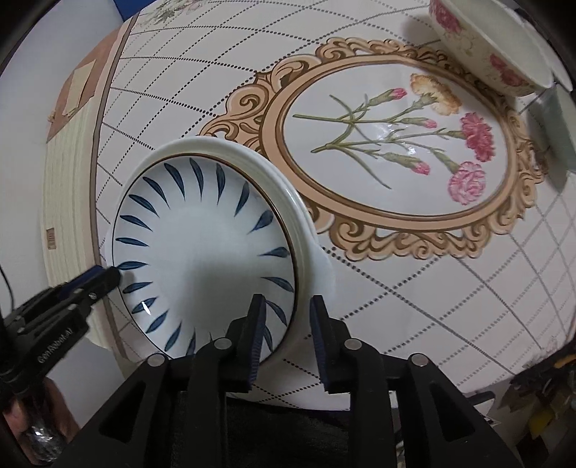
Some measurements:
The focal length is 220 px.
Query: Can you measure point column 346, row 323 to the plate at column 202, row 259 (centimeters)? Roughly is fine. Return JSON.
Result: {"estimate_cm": 13}
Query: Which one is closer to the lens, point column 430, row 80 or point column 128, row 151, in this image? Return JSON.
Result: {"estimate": "point column 430, row 80"}
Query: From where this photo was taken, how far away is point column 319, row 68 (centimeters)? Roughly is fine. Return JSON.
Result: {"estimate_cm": 16}
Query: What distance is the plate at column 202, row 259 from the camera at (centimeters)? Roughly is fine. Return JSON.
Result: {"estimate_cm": 17}
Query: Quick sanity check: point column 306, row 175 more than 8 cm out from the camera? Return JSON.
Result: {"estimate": true}
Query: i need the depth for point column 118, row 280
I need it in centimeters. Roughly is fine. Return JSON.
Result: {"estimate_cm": 15}
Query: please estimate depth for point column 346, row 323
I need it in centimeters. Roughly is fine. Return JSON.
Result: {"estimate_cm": 18}
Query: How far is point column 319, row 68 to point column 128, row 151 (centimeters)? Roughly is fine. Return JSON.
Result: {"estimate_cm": 23}
